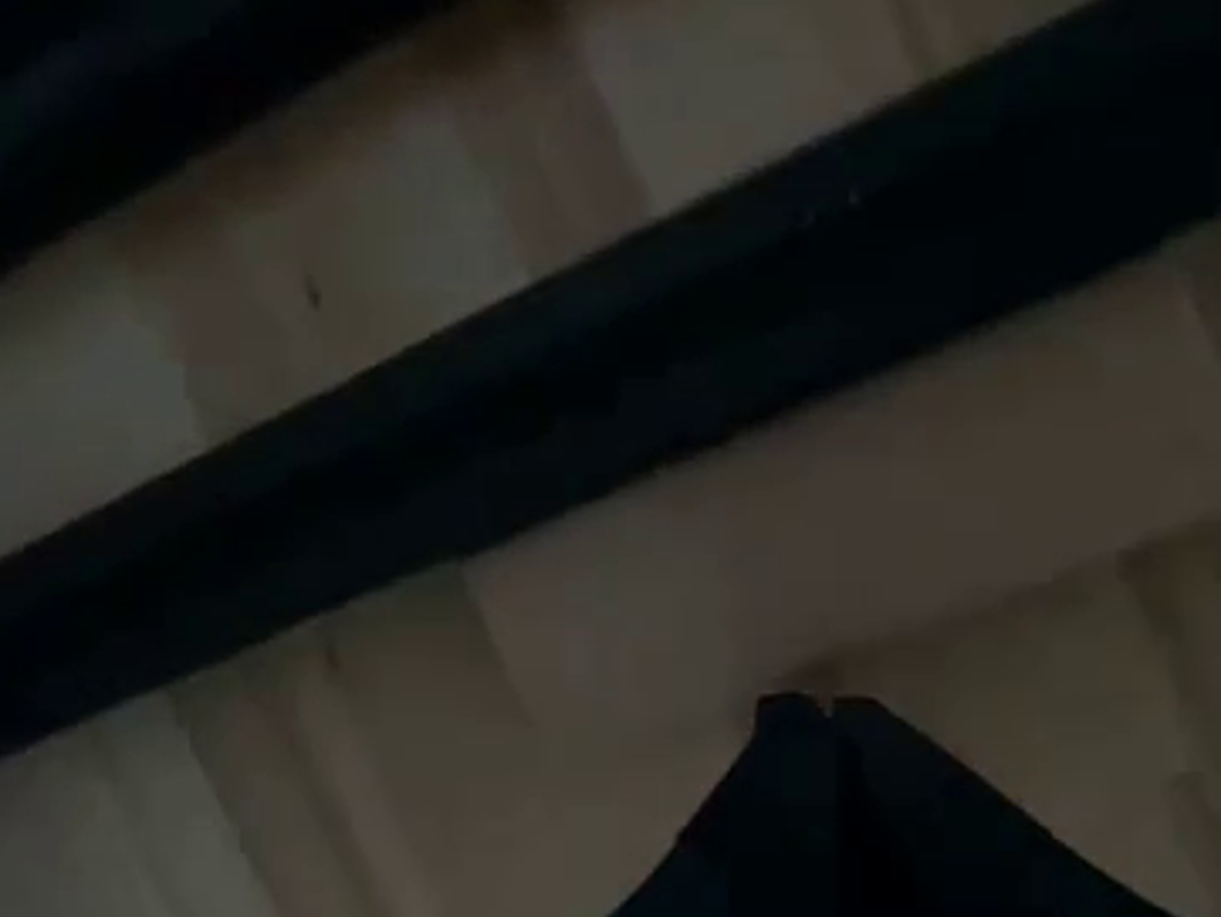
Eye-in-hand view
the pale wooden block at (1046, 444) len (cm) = 7
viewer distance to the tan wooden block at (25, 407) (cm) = 14
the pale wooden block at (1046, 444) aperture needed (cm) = 2
